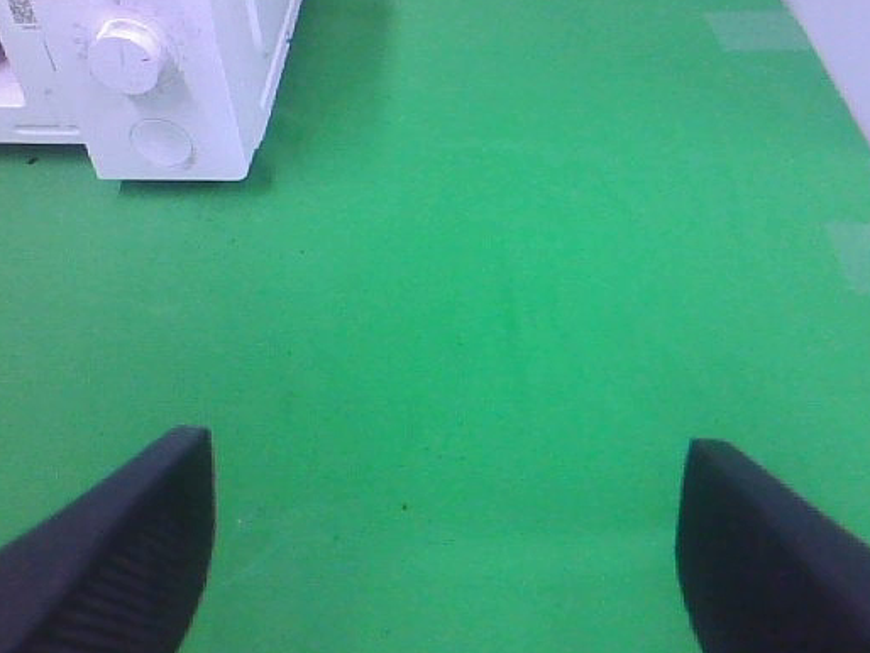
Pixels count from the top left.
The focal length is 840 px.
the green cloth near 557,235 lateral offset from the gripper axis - 2.7 inches to the right.
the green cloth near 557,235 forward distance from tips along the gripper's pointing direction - 15.0 inches.
